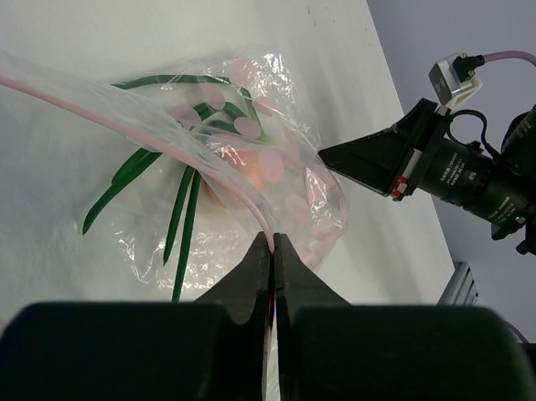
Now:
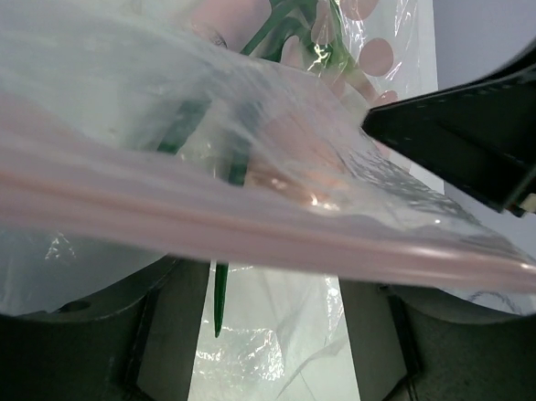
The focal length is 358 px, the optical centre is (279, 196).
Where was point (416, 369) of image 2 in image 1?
on the gripper
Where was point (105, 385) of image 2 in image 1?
on the gripper
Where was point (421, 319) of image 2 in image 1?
on the gripper
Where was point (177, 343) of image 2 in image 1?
on the gripper
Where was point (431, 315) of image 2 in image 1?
on the gripper
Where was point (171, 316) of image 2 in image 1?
on the gripper
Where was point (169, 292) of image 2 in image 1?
on the gripper
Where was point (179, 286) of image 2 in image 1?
on the gripper
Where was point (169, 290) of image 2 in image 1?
on the gripper
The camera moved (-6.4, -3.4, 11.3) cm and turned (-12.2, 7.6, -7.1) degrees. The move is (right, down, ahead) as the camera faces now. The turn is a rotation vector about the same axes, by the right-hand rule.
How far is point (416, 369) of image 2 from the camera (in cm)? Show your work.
In image 1: it moves with the camera, so can't triangulate
Depth: about 6.7 cm
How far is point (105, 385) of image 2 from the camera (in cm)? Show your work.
In image 1: it moves with the camera, so can't triangulate
Depth: about 6.2 cm
